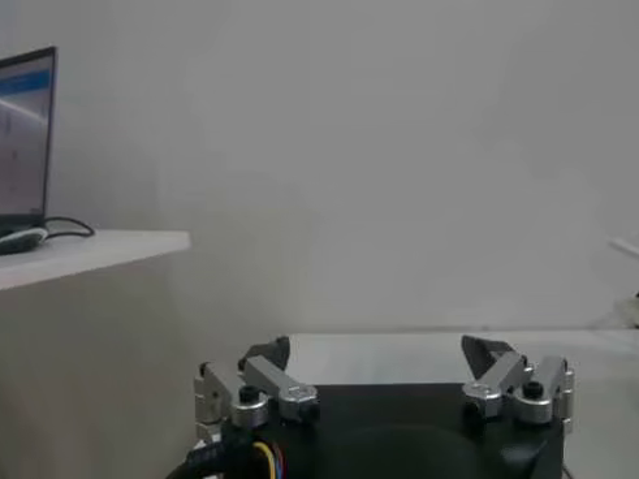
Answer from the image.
Tell me: point (91,350) or point (491,141), which is nearer the camera?
Answer:
point (491,141)
What's the depth of point (471,220) in this frame?
Answer:
approximately 0.671 m
I want to know how far point (31,353) is from the camera.
Answer:
approximately 0.920 m
Roughly how far is point (607,305) from point (471,129) in the actual scene?
Answer:
approximately 0.353 m
